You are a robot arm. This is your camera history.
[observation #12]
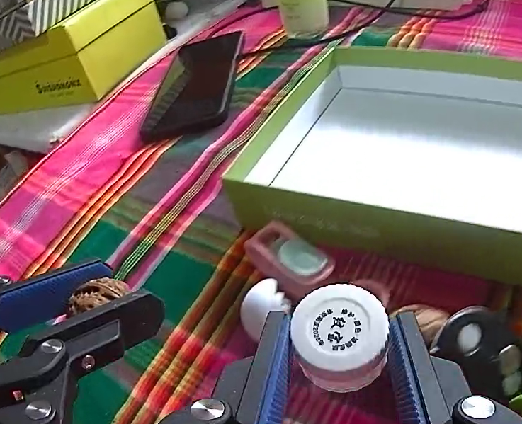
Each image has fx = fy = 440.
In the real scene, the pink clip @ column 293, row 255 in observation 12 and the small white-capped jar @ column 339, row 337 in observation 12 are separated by 8 cm, point to point.
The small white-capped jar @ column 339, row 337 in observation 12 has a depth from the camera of 11 cm.
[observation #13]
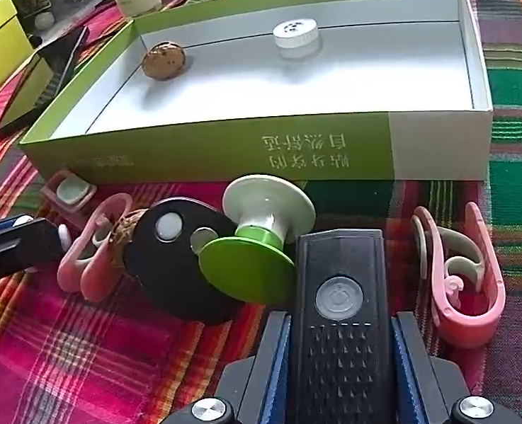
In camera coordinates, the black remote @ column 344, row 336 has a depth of 11 cm.
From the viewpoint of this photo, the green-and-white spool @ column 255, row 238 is 14 cm away.
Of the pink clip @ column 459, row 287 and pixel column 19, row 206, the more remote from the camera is pixel column 19, row 206.
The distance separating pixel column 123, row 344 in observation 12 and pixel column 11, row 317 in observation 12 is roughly 5 cm.
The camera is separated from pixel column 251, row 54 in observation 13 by 28 cm.
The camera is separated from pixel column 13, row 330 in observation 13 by 18 cm.
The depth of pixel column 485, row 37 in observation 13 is 22 cm.
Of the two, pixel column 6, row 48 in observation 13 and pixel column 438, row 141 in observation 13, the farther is pixel column 6, row 48 in observation 13.
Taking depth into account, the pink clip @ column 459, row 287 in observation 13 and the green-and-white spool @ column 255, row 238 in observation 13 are 6 cm apart.
